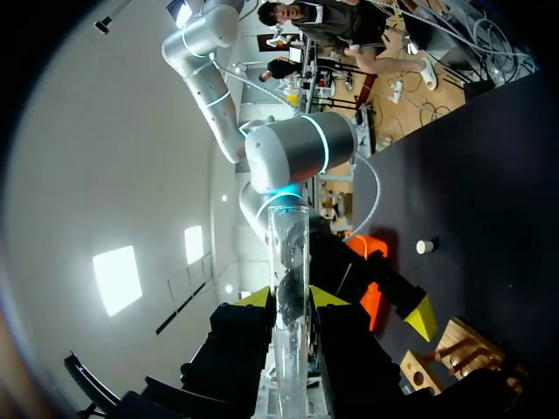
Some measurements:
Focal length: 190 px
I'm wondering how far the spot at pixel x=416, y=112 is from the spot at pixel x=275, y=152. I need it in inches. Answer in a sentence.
The 3D distance between the spot at pixel x=275, y=152 and the spot at pixel x=416, y=112 comes to 58.9 in.

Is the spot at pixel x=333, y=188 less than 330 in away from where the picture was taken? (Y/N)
Y

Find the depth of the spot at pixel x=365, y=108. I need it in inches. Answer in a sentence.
The spot at pixel x=365, y=108 lies at roughly 70.1 in from the camera.

